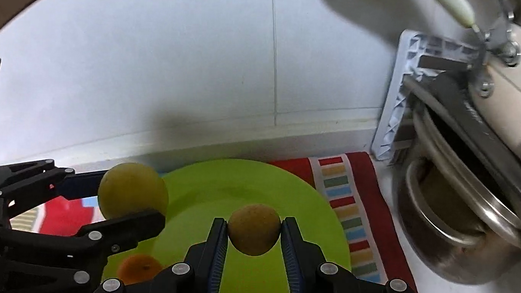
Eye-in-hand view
the small brownish fruit width, estimated: 25 mm.
viewer distance to the small brownish fruit: 104 mm.
